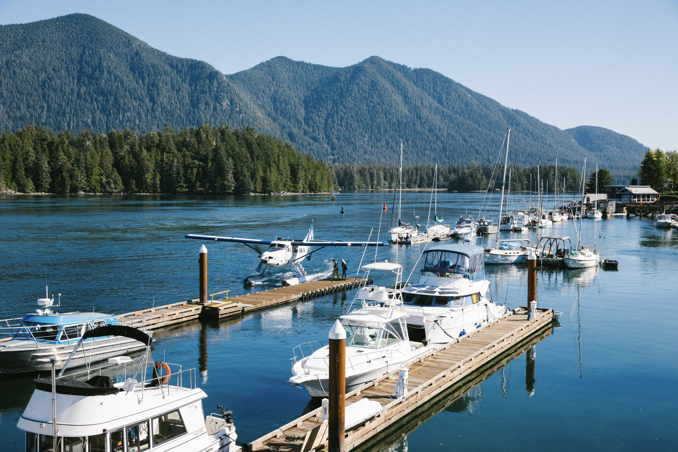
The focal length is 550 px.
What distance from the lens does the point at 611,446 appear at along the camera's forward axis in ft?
53.8

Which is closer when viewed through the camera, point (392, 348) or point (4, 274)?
point (392, 348)

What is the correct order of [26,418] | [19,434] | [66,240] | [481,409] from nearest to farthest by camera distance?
[26,418]
[19,434]
[481,409]
[66,240]

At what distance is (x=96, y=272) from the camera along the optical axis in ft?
147

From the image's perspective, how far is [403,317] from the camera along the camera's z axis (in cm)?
2145

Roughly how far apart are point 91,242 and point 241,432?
52.1m

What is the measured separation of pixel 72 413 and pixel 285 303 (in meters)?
24.0

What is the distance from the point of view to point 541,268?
52.4 m

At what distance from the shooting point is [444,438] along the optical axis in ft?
56.0

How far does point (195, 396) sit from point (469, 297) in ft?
54.6

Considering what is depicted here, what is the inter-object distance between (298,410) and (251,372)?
14.0 ft

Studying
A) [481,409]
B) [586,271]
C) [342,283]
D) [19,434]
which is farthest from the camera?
[586,271]

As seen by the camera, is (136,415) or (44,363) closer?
(136,415)

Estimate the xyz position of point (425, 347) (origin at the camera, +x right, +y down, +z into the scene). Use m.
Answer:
(3.57, 5.01, 22.48)

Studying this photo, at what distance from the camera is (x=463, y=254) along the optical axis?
2770cm

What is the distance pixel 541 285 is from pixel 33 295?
123 feet

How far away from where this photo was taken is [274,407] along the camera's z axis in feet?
61.2

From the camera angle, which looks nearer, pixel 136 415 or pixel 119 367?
pixel 136 415

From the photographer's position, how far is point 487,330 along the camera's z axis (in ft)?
87.2

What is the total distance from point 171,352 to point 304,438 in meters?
12.0

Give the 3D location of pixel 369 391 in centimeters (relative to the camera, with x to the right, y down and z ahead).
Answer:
(102, 549, 1814)

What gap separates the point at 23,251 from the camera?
53.9 meters

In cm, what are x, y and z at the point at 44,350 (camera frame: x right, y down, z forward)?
(-1162, 492, 2152)
